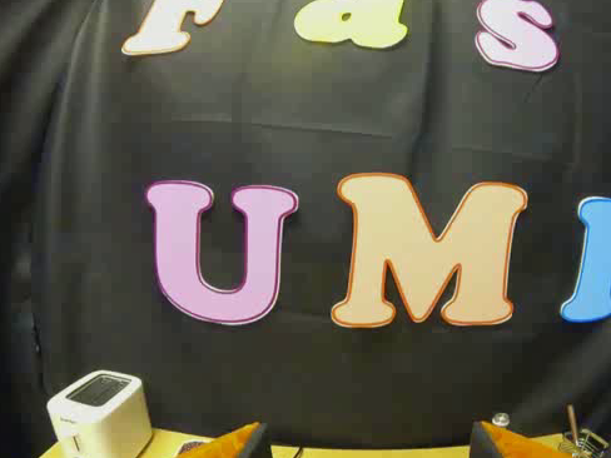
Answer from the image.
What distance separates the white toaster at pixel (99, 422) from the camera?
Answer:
About 0.509m
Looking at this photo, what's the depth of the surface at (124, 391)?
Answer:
About 0.611m
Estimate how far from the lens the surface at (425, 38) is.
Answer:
About 0.678m
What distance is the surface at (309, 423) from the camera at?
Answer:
About 0.700m
